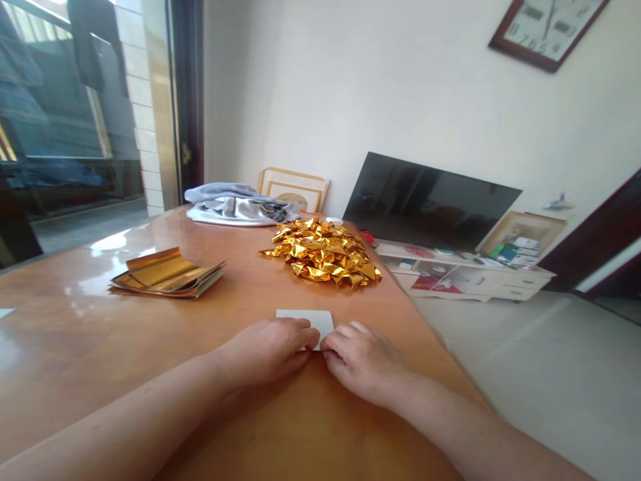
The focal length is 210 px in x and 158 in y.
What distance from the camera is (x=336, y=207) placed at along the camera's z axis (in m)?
1.585

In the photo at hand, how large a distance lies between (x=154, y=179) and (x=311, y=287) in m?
1.429

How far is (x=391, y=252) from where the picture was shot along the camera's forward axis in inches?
60.86

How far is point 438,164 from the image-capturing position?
4.959ft

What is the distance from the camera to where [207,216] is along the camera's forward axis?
0.841 meters

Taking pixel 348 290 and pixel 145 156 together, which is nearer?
pixel 348 290

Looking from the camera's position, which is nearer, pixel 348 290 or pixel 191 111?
pixel 348 290

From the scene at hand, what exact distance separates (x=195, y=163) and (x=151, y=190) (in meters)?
0.391

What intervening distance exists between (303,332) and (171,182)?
57.81 inches

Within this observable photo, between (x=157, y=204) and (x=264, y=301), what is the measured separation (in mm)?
1433

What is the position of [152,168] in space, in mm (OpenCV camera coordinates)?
(-970, -556, 1328)

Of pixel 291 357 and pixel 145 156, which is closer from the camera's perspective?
pixel 291 357

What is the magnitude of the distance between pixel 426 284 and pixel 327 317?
6.219ft

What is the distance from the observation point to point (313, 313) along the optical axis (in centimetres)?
41.1

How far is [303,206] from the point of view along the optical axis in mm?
1636

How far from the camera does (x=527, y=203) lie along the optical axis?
1.910 m

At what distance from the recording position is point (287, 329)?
0.884ft

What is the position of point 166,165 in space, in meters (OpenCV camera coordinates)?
(-0.850, -0.555, 1.269)

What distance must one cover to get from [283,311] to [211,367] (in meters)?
0.190

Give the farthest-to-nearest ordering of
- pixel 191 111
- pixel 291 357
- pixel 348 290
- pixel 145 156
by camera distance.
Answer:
pixel 145 156
pixel 191 111
pixel 348 290
pixel 291 357

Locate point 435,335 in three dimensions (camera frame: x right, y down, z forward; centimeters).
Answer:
(23.5, 25.7, 41.1)

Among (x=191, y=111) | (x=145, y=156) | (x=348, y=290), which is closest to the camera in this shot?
(x=348, y=290)

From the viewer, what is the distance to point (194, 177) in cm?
133.4
